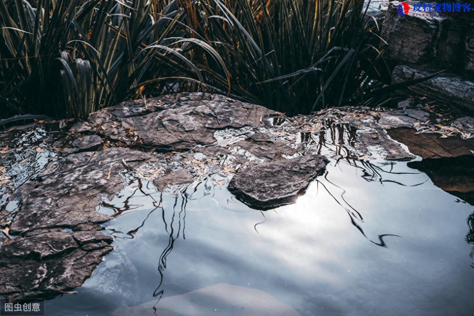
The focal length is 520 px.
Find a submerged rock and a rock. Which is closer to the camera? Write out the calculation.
Submerged rock: pixel (277, 180), depth ~ 190.7 cm
Rock: pixel (173, 121), depth ~ 227.7 cm
Comparison: 190.7 < 227.7
Answer: submerged rock
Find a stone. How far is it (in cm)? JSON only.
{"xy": [72, 189], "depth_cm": 186.0}
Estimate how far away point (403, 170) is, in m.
2.029
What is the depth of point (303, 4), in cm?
260.0
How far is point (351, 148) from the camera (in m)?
2.189
